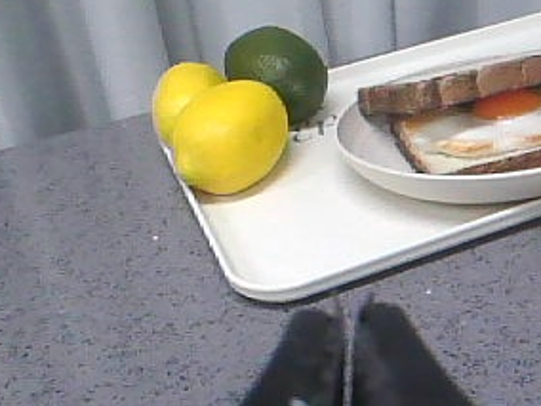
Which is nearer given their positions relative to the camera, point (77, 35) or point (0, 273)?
point (0, 273)

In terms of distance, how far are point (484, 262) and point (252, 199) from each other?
0.534ft

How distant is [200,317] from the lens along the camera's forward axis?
0.48 metres

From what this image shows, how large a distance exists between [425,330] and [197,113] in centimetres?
21.2

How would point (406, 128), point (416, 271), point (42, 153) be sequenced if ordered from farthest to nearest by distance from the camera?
1. point (42, 153)
2. point (406, 128)
3. point (416, 271)

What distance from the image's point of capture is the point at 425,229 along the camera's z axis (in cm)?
50.5

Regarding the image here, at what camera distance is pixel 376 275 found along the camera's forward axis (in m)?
0.48

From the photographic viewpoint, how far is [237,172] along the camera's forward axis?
560 millimetres

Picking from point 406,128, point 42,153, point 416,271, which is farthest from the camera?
point 42,153

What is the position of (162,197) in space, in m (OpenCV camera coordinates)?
(-0.068, -0.004, 0.604)

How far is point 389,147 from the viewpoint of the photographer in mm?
584

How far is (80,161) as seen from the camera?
0.68 m

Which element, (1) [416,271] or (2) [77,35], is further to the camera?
(2) [77,35]

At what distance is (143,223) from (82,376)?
0.14 m

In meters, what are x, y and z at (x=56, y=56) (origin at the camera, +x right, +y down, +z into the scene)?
(-0.169, -0.116, 0.750)

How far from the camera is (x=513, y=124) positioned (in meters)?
0.52

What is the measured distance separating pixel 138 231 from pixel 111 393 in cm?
15.0

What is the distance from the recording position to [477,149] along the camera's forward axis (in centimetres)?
50.7

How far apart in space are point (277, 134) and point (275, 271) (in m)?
0.11

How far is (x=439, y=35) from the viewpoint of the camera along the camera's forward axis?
792 mm

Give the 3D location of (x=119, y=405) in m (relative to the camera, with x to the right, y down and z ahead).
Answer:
(-0.067, 0.089, 0.429)

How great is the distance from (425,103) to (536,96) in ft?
0.27
